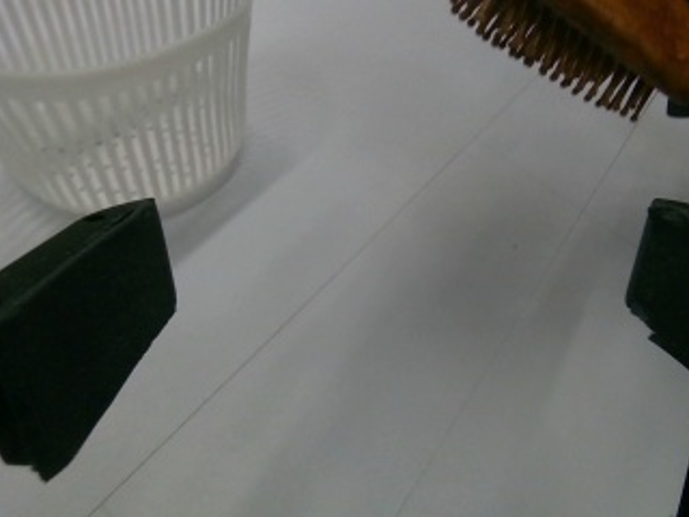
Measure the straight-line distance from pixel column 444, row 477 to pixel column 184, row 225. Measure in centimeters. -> 18.0 cm
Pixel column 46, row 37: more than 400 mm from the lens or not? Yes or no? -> no
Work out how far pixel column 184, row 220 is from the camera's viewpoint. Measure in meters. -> 0.255 m
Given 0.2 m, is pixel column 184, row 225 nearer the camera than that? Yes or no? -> no
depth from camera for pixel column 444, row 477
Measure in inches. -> 8.1 in
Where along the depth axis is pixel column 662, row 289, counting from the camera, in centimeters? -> 7.8 cm
